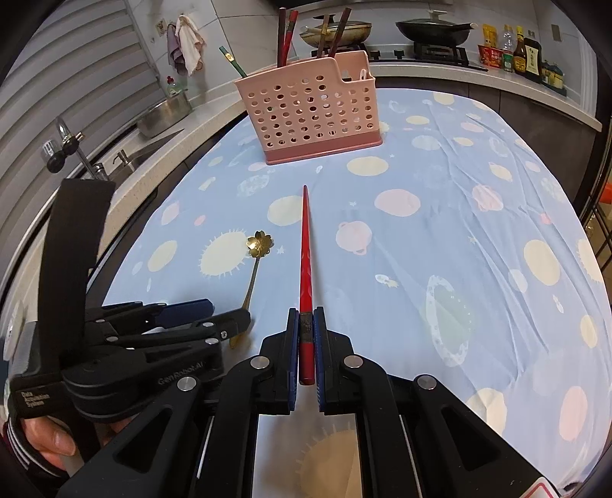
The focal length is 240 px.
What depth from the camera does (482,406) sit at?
10.1cm

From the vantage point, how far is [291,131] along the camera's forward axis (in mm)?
306

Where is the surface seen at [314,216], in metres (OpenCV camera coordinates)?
(0.008, -0.043, 0.248)

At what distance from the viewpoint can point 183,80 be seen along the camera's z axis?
0.737m

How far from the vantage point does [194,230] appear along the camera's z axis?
0.293m

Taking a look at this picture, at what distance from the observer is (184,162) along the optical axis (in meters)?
0.467

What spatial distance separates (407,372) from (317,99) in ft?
1.037

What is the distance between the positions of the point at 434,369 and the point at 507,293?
9.2 cm

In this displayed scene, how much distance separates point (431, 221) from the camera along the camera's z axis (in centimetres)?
20.5

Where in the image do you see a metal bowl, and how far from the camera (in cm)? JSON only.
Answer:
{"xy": [165, 112], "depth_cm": 65.7}

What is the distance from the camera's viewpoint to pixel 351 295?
0.602 ft

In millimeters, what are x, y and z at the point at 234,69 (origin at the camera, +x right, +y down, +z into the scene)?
(-288, -741, 683)

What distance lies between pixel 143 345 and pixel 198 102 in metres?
1.141

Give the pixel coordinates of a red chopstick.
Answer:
(305, 249)

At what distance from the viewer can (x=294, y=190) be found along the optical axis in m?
0.285

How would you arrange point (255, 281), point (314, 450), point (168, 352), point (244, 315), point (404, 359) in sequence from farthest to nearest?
point (255, 281), point (244, 315), point (404, 359), point (314, 450), point (168, 352)

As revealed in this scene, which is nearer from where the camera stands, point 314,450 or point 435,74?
point 314,450

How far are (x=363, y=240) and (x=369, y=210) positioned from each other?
40mm

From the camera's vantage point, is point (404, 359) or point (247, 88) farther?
point (247, 88)
